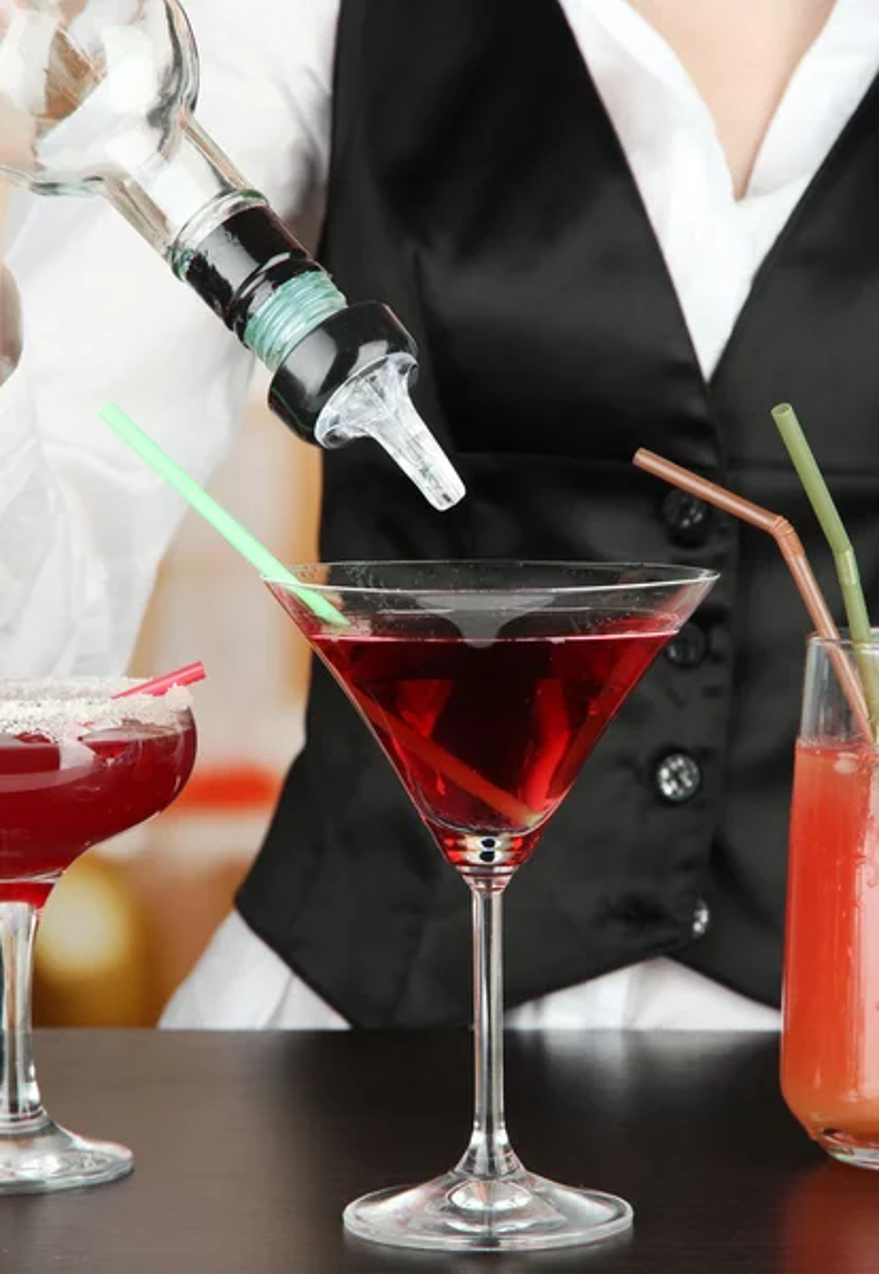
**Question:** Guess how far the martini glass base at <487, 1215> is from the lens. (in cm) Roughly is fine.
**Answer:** 75 cm

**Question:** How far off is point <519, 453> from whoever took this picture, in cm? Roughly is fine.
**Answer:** 111 cm

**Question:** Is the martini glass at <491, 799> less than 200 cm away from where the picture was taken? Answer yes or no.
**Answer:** yes

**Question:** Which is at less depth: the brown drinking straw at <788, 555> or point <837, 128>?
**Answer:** the brown drinking straw at <788, 555>

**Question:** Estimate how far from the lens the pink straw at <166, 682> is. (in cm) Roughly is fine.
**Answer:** 83 cm

